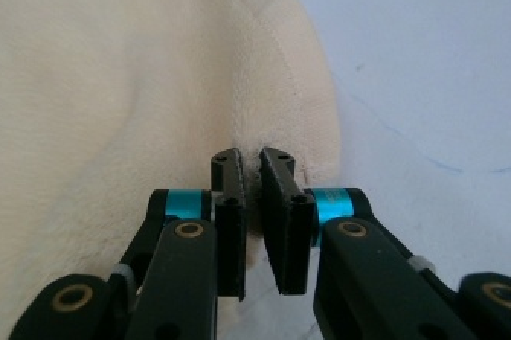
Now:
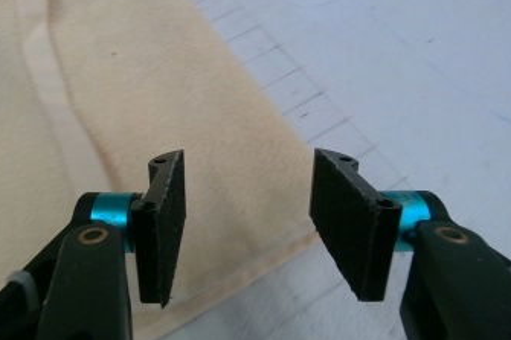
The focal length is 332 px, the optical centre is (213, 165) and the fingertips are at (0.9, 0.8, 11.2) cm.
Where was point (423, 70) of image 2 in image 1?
[350, 107]
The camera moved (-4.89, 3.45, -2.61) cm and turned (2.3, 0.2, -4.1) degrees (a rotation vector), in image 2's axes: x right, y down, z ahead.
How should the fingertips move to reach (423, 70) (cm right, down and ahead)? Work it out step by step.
In image 1: (350, 107)
Lens distortion: small
With the camera's turn undone = (350, 107) rotated by (-2.3, -0.2, 4.1) degrees = (351, 131)
Shift in x = 351 − 423 = -72 px
Pixels from centre = 351 − 213 = 138 px
Depth = (focal length × move right − pixels from centre × move ahead) / shift = (332 × (-4.89) − 138 × (-2.61)) / (-72) = (-1623.48 − (-360.18)) / (-72) = -1263.3 / (-72) = 17.5 cm
Right of the camera = (x − centre x) × depth / focal length = (423 − 213) × 17.5 / 332 = 11.1 cm
Down from the camera = (y − centre y) × depth / focal length = (70 − 165) × 17.5 / 332 = -5.0 cm
Offset = (right, down, depth) − fingertips = (11.1, -5.0, 17.5) − (0.9, 0.8, 11.2) = (10.2, -5.8, 6.3) cm
Between the fingers? no
